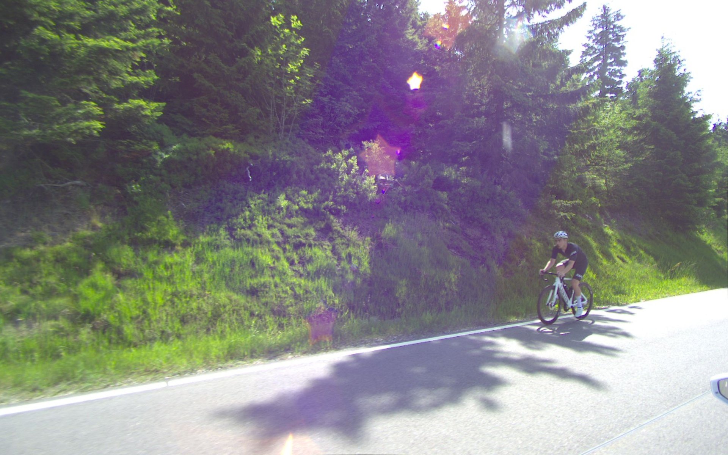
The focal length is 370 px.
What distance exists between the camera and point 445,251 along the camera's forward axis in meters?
10.0

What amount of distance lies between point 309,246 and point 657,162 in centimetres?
2000

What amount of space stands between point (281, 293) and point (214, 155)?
3786mm

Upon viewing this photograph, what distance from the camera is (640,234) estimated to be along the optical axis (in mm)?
17487

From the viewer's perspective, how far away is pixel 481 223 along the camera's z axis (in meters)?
12.3

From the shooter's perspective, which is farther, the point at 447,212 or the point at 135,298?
the point at 447,212

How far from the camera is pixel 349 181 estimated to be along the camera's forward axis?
10590 millimetres

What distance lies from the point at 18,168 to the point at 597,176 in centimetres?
2301

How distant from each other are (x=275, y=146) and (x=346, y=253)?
401 cm

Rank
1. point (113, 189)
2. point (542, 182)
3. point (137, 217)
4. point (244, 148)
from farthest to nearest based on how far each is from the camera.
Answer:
point (542, 182) > point (244, 148) > point (113, 189) > point (137, 217)

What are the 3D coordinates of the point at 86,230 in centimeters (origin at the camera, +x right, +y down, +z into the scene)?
(-501, 1, 667)

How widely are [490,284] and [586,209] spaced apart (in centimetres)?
1033

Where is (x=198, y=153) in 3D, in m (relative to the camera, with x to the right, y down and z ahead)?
(-3.76, -1.64, 8.37)

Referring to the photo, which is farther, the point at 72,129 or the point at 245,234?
the point at 245,234

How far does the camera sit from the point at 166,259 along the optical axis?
6709 mm

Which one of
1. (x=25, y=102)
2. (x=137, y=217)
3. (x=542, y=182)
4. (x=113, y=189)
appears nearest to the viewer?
(x=25, y=102)

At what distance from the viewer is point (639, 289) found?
10.6m

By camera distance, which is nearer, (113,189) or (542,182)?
(113,189)

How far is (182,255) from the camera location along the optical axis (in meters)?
6.90

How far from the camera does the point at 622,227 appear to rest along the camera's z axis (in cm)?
1734

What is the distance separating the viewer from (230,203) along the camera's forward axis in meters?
8.34

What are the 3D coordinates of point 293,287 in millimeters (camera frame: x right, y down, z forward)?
(-1425, 1067, 7266)

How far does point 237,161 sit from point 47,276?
4.31 m
